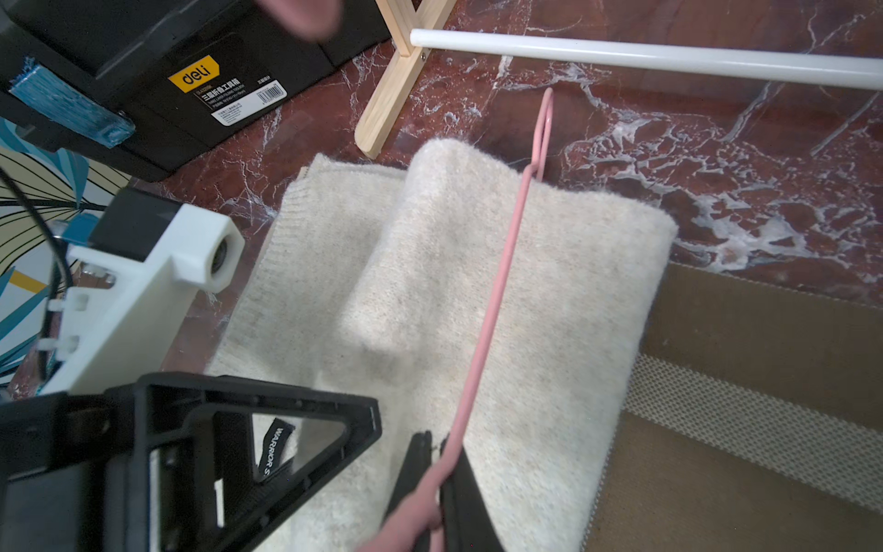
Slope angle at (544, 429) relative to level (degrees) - 6°
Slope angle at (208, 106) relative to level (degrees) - 87°
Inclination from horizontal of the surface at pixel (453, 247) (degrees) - 39°
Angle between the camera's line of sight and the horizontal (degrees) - 66°
